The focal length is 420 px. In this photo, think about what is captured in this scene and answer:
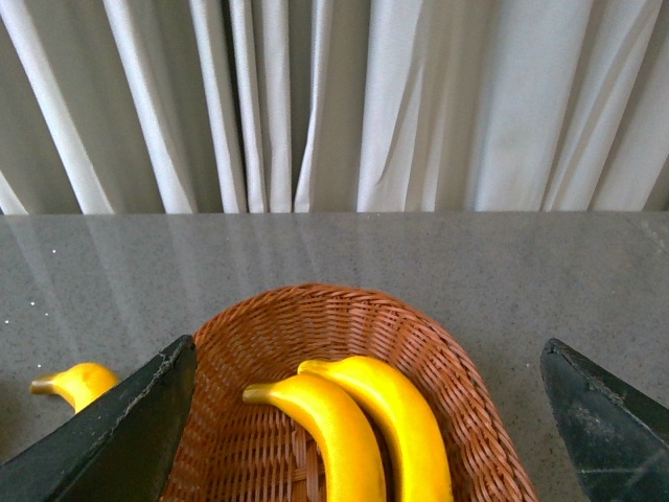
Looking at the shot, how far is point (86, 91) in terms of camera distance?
1.920 feet

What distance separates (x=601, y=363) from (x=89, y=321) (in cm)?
53.2

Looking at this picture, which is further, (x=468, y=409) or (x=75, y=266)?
(x=75, y=266)

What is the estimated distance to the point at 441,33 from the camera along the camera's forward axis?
504 millimetres

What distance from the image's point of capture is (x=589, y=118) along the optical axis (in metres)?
0.550

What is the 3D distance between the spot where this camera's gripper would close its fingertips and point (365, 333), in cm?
29.0

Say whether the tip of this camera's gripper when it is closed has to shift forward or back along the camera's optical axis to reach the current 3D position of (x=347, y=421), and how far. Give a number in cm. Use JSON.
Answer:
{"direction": "forward", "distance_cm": 18.5}

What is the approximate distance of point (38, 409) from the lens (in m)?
0.363

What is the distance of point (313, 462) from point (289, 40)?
482 mm

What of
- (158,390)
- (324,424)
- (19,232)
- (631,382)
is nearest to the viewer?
(158,390)

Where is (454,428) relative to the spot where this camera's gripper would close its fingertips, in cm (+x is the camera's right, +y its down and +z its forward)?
(7.9, 10.3, 20.0)

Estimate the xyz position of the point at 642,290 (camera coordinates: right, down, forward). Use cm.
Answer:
(36.4, 4.1, 48.8)

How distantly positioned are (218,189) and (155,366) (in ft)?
2.054

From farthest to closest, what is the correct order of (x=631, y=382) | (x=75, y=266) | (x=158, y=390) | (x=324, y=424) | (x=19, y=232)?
(x=19, y=232) > (x=75, y=266) > (x=631, y=382) > (x=324, y=424) > (x=158, y=390)

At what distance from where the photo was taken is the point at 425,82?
1.730 feet

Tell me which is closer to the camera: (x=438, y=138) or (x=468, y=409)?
(x=468, y=409)

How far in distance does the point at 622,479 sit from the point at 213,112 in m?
0.600

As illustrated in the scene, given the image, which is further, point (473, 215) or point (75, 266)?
point (473, 215)

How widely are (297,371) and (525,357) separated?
0.739 ft

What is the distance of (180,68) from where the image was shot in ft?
1.895

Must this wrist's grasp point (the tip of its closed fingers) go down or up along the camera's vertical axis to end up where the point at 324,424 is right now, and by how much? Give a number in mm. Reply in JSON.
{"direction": "down", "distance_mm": 94}

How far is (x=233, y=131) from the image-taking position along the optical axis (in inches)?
23.56

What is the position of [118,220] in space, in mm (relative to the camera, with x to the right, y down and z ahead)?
(-341, -57, 654)

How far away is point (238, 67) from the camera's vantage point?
1.772 feet

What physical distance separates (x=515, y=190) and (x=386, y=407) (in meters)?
0.458

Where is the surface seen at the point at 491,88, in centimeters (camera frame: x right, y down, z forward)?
(21.2, -22.6, 55.7)

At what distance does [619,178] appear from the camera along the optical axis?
24.37 inches
